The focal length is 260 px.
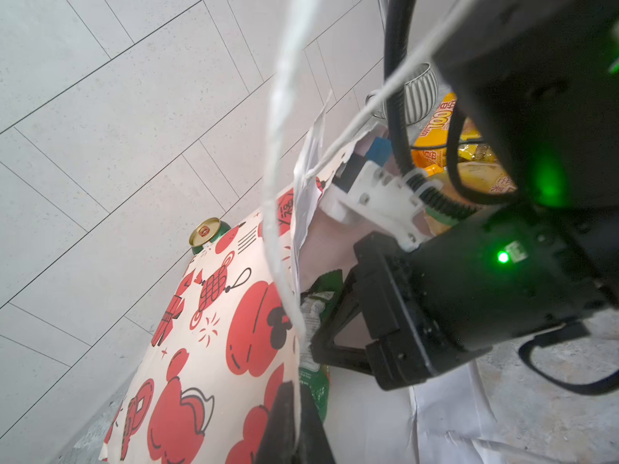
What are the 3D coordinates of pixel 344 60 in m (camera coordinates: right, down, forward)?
(0.076, -0.359, 0.610)

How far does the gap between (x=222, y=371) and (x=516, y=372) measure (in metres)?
0.237

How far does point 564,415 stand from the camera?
0.641 ft

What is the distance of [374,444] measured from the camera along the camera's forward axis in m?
0.222

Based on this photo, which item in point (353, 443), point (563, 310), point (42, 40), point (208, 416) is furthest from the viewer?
point (42, 40)

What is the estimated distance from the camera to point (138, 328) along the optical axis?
41.9 centimetres

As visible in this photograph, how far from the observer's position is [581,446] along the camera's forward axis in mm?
182

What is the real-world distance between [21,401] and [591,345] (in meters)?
0.666

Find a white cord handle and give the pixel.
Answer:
(275, 161)

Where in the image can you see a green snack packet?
(318,386)

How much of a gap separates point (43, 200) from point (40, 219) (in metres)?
0.024

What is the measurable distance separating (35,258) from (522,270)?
497 mm

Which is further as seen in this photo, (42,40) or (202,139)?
(202,139)

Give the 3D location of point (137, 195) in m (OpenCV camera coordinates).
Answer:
(-0.268, -0.052, 0.384)

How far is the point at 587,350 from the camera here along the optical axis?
215 mm

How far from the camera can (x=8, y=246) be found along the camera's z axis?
298 mm

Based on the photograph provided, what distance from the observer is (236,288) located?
175 millimetres

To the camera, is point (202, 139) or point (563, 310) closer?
point (563, 310)

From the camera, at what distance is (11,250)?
0.985ft
